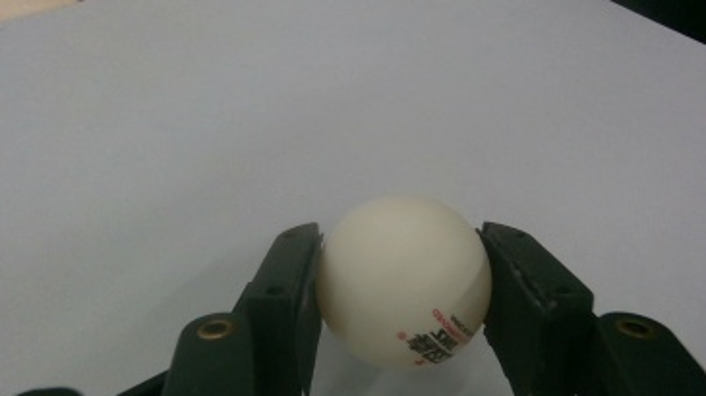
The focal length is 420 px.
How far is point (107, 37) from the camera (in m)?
0.191
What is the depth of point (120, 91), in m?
0.173
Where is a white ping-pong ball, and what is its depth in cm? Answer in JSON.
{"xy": [401, 281], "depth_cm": 7.0}
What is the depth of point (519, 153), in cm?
18.0
